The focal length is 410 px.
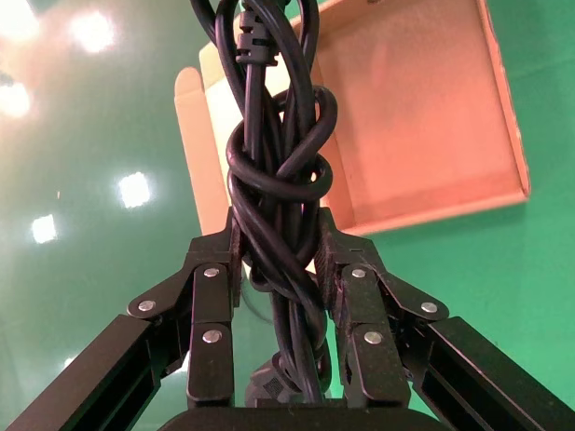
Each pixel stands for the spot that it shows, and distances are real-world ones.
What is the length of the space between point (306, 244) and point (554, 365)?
38.1 cm

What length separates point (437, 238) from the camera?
0.44m

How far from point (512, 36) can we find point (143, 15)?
477 mm

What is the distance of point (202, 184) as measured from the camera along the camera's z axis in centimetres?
55.5

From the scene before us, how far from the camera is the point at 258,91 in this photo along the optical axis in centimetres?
13.9

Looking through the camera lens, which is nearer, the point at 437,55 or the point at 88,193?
the point at 437,55

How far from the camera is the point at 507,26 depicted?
0.40 m

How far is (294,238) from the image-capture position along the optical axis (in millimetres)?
150

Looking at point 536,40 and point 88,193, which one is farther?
point 88,193

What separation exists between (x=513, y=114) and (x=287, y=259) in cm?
33.4

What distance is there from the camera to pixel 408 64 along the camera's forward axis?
43.2cm

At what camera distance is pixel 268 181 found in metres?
0.14

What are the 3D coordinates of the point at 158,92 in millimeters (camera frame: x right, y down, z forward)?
(-189, -180, 580)

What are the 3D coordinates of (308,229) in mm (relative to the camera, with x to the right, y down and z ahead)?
(7, 5, 153)

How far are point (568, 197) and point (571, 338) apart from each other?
13.3 cm

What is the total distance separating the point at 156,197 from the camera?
0.60 metres

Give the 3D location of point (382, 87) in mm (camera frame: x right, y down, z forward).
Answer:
(101, -137, 445)

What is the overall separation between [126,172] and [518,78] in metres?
0.53

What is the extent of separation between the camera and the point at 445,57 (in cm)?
41.7

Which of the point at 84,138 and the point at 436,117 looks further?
the point at 84,138

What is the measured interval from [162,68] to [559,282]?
1.786 ft
